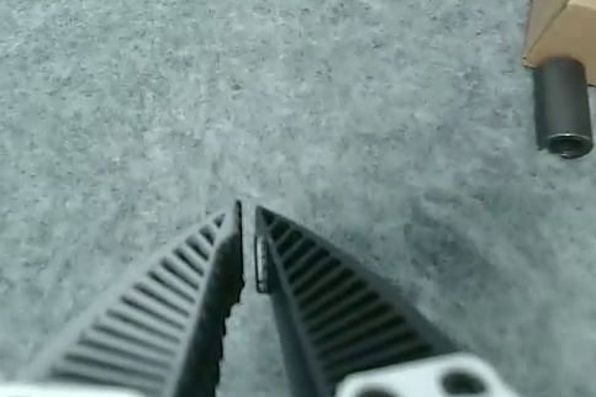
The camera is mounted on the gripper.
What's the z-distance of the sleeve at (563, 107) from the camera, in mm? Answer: Estimated at 198 millimetres.
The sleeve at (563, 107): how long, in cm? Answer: It measures roughly 4.0 centimetres.
